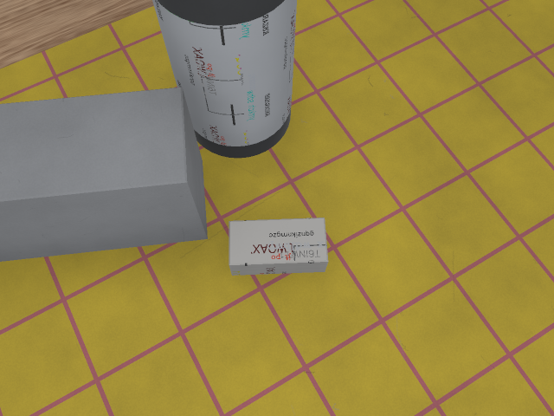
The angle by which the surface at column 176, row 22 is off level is 90 degrees.
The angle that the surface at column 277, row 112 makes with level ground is 90 degrees.
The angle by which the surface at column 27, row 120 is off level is 0 degrees.
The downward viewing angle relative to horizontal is 67 degrees.
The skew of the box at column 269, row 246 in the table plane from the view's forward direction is 87 degrees.
